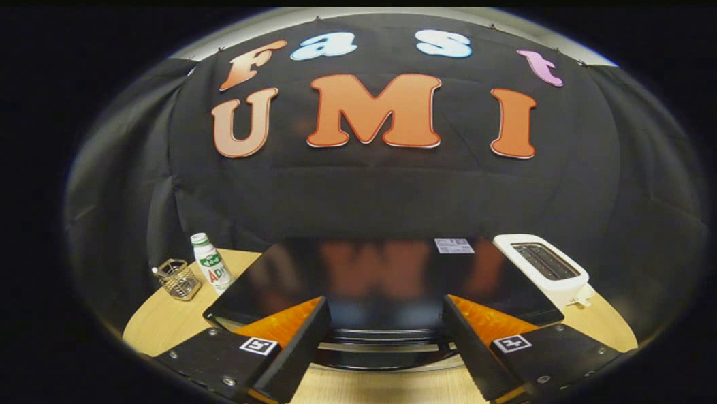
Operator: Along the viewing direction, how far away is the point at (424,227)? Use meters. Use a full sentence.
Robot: The z-distance from the camera to the point at (424,227) is 0.623 m.
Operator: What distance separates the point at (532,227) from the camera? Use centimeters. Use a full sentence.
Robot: The point at (532,227) sits 55.9 cm from the camera.
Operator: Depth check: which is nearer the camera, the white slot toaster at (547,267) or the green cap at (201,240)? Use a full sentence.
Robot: Checking the white slot toaster at (547,267) against the green cap at (201,240), the one with less depth is the white slot toaster.
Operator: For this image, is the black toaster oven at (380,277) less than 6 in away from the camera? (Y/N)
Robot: N
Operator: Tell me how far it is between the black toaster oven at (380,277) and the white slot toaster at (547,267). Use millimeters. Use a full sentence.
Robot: The black toaster oven at (380,277) and the white slot toaster at (547,267) are 281 mm apart.
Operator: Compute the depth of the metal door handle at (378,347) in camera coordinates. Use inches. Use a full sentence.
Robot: The camera sees the metal door handle at (378,347) at a depth of 5.1 in.
